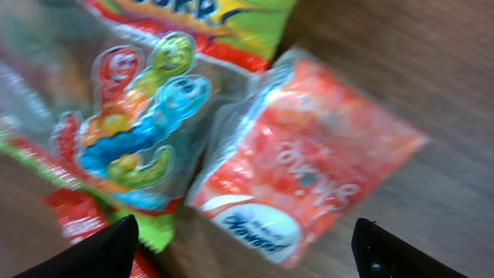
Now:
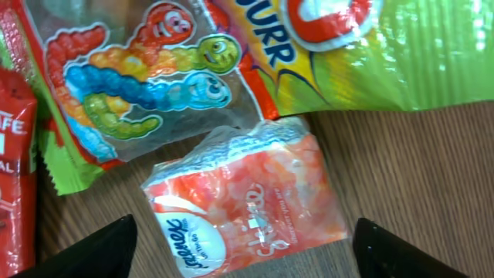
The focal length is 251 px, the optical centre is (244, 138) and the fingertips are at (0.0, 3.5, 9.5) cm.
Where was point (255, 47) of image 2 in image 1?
[190, 23]
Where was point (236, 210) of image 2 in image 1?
[278, 179]
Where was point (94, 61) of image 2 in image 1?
[87, 142]
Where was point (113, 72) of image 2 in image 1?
[104, 140]
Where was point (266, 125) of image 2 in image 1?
[264, 79]
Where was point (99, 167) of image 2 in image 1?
[165, 214]
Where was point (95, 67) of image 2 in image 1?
[92, 146]
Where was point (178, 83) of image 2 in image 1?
[157, 108]
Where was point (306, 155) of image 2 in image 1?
[309, 84]
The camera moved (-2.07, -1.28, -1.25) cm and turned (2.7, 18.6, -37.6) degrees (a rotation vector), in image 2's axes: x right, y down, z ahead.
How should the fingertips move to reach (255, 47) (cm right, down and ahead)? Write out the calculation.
Same point in image 1: (190, 23)
Lens distortion: small
Corrected for the turn = (190, 23) rotated by (-2.7, -18.6, 37.6) degrees = (191, -7)
Parallax in x = 191 - 255 = -64 px
Pixels from centre = 191 - 244 = -53 px
Depth = (focal length * move right - pixels from centre * move ahead) / parallax = (251 * (-2.07) - (-53) * (-1.25)) / (-64) = (-519.57 - 66.25) / (-64) = -585.82 / (-64) = 9.2 cm
Right of the camera = (x - centre x) * depth / focal length = (255 - 244) * 9.2 / 251 = 0.4 cm
Down from the camera = (y - centre y) * depth / focal length = (47 - 138) * 9.2 / 251 = -3.3 cm
From the fingertips = (right, down, depth) - fingertips = (0.4, -3.3, 9.2) - (0.0, 3.5, 9.5) = (0.4, -6.8, -0.3) cm
Between the fingers? no
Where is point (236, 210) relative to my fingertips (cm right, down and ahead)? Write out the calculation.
Same point in image 1: (278, 179)
Lens distortion: small
Corrected for the turn = (278, 179) rotated by (-2.7, -18.6, 37.6) degrees = (164, 178)
Parallax in x = 164 - 236 = -72 px
Pixels from centre = 164 - 244 = -80 px
Depth = (focal length * move right - pixels from centre * move ahead) / parallax = (251 * (-2.07) - (-80) * (-1.25)) / (-72) = (-519.57 - 100) / (-72) = -619.57 / (-72) = 8.6 cm
Right of the camera = (x - centre x) * depth / focal length = (236 - 244) * 8.6 / 251 = -0.3 cm
Down from the camera = (y - centre y) * depth / focal length = (210 - 138) * 8.6 / 251 = 2.5 cm
From the fingertips = (right, down, depth) - fingertips = (-0.3, 2.5, 8.6) - (0.0, 3.5, 9.5) = (-0.3, -1.0, -0.9) cm
Between the fingers? maybe
